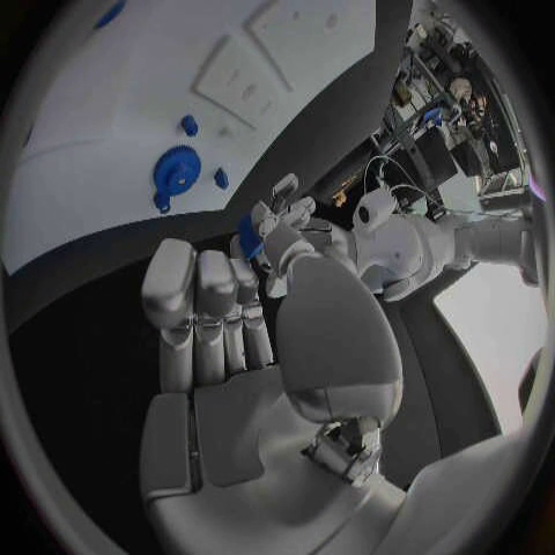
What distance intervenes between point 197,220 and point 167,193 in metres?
0.137

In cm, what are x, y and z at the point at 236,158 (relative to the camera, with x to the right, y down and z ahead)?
(-5.8, -15.0, 21.7)

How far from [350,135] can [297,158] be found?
0.213 m

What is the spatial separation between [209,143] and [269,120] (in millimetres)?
92

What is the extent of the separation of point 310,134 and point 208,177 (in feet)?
0.733

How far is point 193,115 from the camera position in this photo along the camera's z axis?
0.372 ft

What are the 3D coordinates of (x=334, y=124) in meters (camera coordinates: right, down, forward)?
(0.142, -0.283, 0.278)

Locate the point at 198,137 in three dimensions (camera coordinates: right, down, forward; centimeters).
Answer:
(-8.6, -12.9, 14.0)

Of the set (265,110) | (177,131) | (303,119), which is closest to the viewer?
(177,131)

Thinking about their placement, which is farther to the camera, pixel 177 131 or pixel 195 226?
pixel 195 226

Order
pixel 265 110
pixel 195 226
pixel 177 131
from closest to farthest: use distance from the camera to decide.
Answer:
1. pixel 177 131
2. pixel 265 110
3. pixel 195 226

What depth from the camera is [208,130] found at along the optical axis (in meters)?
0.141

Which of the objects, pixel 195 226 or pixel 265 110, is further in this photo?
pixel 195 226

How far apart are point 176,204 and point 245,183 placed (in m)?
0.150

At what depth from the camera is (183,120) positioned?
0.111m

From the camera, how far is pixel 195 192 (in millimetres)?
218

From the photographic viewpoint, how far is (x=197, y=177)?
6.84 inches

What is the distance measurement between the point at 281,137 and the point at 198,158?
15.7 centimetres

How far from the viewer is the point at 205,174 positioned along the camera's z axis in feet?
0.653

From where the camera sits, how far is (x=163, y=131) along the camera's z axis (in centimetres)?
10.5

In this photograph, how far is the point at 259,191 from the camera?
37.4 cm

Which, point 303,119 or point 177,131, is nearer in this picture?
point 177,131

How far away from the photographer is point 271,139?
0.224 meters
